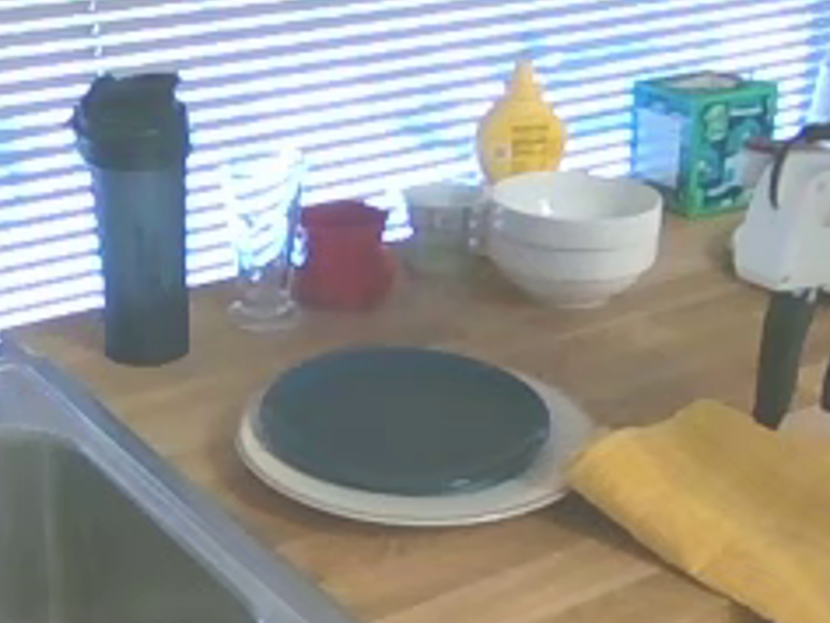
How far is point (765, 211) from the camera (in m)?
0.812
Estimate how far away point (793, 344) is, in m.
0.858
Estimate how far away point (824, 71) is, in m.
0.835
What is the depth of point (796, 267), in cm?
81.7
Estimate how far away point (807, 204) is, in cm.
80.0
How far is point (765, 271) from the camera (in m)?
0.814
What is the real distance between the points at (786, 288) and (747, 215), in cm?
5.8
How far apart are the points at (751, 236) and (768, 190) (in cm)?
2.9
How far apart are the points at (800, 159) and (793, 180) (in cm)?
1.5
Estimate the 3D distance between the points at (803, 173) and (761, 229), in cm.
3.9
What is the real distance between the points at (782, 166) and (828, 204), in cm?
4.4
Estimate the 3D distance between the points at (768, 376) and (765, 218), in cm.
11.5
